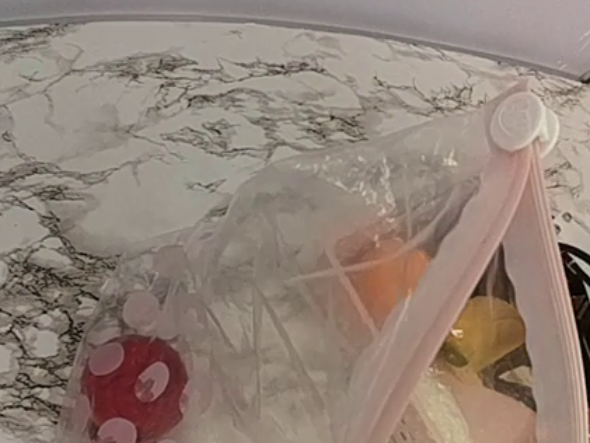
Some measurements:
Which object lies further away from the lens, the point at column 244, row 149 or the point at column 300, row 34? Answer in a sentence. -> The point at column 300, row 34 is the farther one.
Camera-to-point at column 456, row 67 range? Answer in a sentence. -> It's 23.2 inches away.
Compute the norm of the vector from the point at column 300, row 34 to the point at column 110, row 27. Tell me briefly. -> Looks like 8.6 inches.
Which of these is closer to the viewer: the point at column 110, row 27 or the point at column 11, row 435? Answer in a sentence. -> It looks like the point at column 11, row 435 is nearer.
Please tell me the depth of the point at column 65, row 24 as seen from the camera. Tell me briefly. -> Roughly 17.6 inches.
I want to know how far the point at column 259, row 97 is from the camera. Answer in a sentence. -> That's 18.5 inches.
